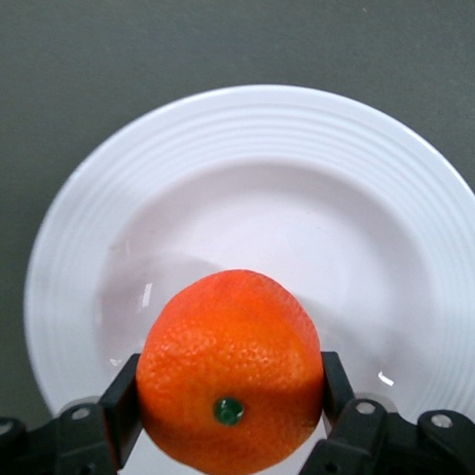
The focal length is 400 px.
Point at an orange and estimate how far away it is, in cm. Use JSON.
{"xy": [229, 366], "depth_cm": 11.9}
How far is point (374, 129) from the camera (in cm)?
16.4
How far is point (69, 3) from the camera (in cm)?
18.6
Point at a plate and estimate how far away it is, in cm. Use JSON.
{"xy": [297, 185], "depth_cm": 18.3}
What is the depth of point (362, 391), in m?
0.207
